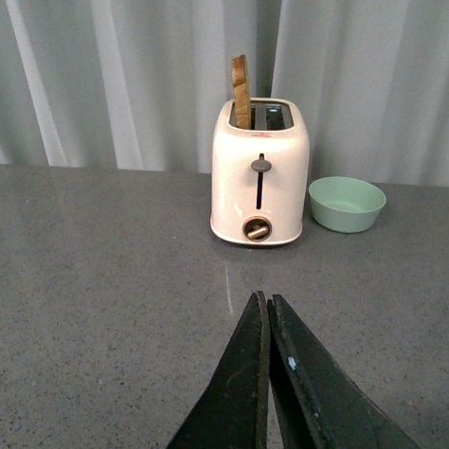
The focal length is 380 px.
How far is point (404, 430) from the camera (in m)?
0.32
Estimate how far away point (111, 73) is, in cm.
66.6
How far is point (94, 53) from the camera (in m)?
0.66
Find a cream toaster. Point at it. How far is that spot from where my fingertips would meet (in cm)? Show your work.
Where the fingertips would meet: pixel (263, 306), depth ≈ 10.2 cm
Cream toaster: pixel (260, 162), depth ≈ 44.6 cm
Ahead = object depth − fingertip depth = 44.6 − 10.2 = 34.4 cm
Right of the fingertips ≈ 2.8 cm
Down from the fingertips ≈ -9.8 cm
Distance = √(ahead² + right² + down²) = √(34.4² + 2.8² + (-9.8)²) = 35.9 cm
